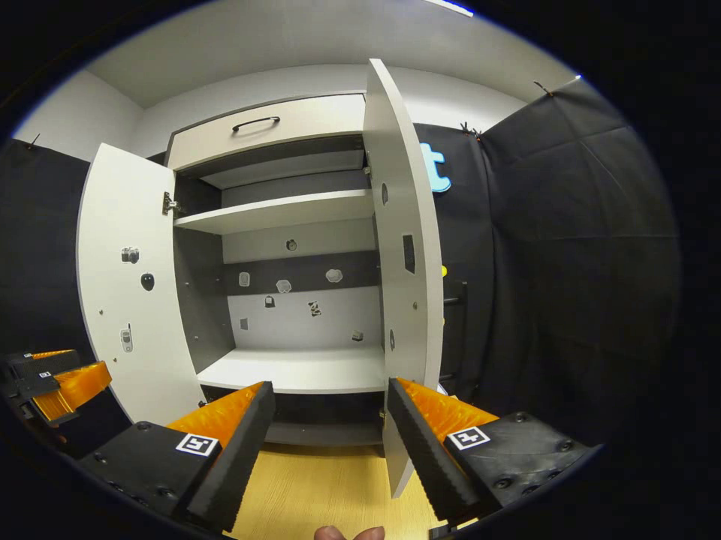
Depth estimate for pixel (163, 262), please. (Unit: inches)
Roughly 10.2 in.

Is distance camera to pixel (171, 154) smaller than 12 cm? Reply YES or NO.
NO.

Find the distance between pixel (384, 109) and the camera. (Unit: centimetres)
Roughly 14.0 cm.

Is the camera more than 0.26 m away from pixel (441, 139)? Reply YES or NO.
YES.

